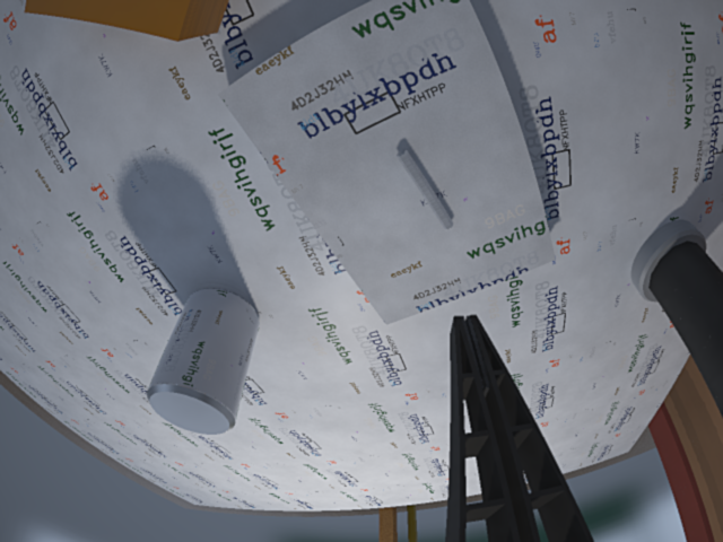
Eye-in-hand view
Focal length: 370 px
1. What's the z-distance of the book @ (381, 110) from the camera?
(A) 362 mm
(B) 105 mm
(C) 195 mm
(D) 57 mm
(C)
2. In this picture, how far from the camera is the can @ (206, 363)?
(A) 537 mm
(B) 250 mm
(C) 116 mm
(B)
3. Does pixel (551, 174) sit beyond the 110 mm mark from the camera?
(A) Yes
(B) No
(A)
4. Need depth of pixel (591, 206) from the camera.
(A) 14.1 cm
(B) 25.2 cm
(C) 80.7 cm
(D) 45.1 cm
(B)
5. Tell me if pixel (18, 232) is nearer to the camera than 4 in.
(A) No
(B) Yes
(A)
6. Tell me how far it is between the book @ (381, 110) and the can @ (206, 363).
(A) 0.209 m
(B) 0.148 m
(A)
